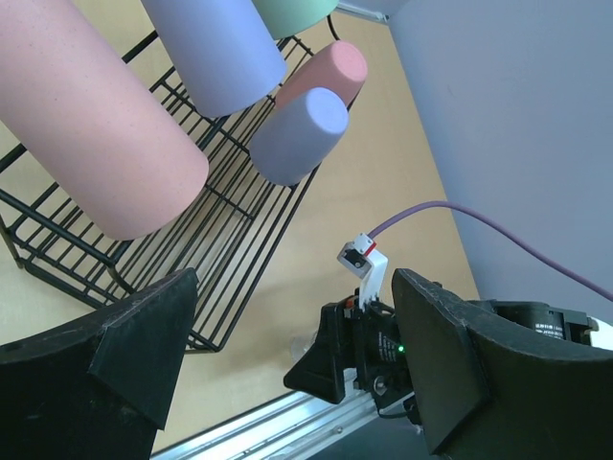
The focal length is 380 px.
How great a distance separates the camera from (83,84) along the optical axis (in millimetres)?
186

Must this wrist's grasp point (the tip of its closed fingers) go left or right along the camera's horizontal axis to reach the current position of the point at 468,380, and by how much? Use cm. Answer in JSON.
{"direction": "right", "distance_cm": 4.2}

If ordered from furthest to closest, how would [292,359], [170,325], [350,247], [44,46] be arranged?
[292,359] → [350,247] → [44,46] → [170,325]

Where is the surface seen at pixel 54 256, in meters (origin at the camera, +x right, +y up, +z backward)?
(-0.290, -0.024, -0.422)

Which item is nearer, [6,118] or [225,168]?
[6,118]

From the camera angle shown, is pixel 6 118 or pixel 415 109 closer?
pixel 6 118

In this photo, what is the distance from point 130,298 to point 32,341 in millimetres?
32

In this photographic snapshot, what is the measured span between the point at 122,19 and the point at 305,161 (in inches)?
15.29

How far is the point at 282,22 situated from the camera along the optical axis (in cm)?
35.5

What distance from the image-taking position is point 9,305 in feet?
1.28

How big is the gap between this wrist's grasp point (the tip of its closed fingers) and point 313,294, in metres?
0.46

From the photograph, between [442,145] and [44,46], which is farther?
[442,145]

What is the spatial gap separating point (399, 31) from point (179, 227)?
0.77 m

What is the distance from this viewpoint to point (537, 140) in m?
0.72

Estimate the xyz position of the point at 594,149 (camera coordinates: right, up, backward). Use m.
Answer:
(0.498, 0.149, -0.648)

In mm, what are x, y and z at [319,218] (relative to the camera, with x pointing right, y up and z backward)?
(17, 28, -645)

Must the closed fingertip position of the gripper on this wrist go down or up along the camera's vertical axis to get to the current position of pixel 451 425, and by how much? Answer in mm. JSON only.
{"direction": "down", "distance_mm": 32}

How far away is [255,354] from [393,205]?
0.41 m

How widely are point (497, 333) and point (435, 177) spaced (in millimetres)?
833

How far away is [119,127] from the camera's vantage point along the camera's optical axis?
0.20 metres

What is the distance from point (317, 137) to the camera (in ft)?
1.22

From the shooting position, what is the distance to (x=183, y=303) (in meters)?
0.14

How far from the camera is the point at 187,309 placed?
0.464 ft

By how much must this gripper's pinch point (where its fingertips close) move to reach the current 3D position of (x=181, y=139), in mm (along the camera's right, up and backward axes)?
(-75, 77, -88)

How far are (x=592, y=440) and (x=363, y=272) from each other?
1.149 feet

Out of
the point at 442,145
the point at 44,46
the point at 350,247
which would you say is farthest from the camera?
the point at 442,145

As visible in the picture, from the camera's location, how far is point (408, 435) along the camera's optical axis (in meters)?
0.62
